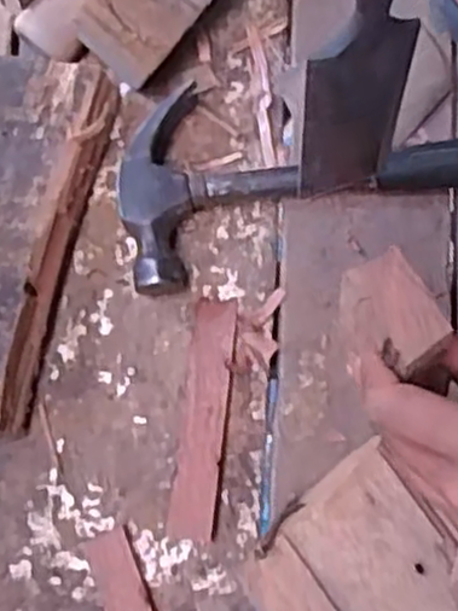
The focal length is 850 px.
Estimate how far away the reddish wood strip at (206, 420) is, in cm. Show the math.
Opposite edges: (220, 301), (188, 539)
True size ≈ 13.7 cm
Size in the image = sqrt((220 - 188)^2 + (539 - 301)^2) = 240 px
Depth = focal length * true size / size in the image = 850 * 13.7 / 240 = 48.5 cm
